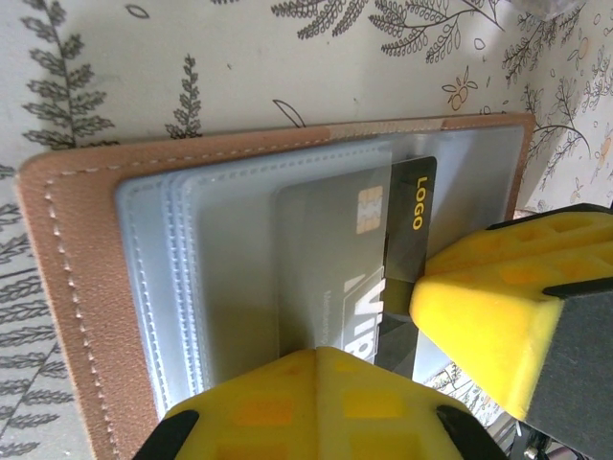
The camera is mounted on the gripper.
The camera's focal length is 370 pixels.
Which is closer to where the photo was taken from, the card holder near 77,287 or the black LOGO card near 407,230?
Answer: card holder
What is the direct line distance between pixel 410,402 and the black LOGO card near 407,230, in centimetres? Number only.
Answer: 5.3
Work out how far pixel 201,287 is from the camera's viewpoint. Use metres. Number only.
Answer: 0.072
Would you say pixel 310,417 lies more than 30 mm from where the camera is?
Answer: Yes
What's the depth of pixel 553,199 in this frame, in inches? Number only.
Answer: 7.9
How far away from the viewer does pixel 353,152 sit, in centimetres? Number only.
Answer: 8.7
